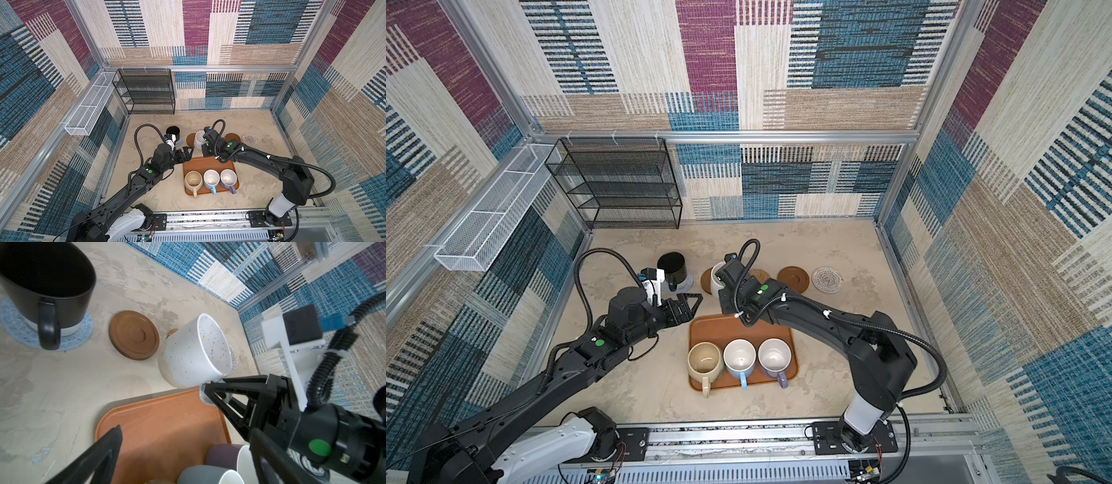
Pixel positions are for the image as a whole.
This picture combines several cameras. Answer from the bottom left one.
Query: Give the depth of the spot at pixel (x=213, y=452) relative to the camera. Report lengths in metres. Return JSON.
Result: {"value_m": 0.309}
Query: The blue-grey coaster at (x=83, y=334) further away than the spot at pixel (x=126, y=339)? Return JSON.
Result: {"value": false}
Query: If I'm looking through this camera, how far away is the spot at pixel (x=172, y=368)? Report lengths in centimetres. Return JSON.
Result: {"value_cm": 19.2}
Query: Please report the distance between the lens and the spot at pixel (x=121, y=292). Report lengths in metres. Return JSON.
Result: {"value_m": 0.323}
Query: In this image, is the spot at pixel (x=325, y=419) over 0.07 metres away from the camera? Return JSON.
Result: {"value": true}
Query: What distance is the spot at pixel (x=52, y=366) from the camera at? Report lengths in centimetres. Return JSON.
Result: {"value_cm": 20.2}
